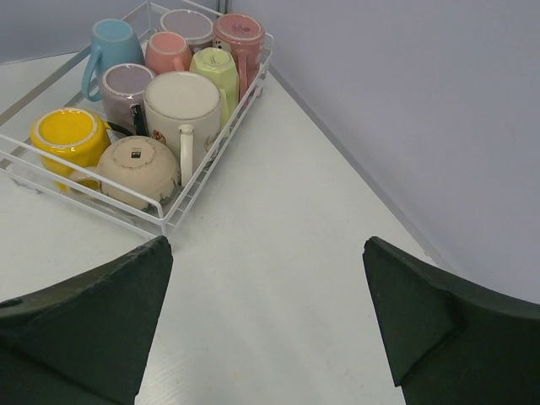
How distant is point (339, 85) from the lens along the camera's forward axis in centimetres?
62.9

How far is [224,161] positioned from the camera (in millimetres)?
587

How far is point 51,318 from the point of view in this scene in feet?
0.22

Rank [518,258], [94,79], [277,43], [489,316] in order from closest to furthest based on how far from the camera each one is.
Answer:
[489,316] → [518,258] → [94,79] → [277,43]

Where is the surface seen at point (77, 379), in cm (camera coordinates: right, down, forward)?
(-4.6, 4.1, 7.7)

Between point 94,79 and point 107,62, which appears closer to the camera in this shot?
point 107,62

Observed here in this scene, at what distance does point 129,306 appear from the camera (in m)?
0.10

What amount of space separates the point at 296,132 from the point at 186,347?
43.8 centimetres

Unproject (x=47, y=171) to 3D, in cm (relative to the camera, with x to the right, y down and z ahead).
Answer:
(-27.8, -4.1, 40.4)

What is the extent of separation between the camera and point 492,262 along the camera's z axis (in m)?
0.50

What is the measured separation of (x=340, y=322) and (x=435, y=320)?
0.41 metres

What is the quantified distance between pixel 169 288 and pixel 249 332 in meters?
0.12

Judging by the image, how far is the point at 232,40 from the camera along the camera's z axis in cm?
51.9

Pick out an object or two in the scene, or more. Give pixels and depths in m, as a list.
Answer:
- grey back wall (405, 101): 0.525 m
- white table (270, 321): 0.453 m

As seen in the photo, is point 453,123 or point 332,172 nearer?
point 453,123

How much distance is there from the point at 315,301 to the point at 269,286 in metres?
0.07

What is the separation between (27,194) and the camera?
484mm

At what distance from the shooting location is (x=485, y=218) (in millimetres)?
482
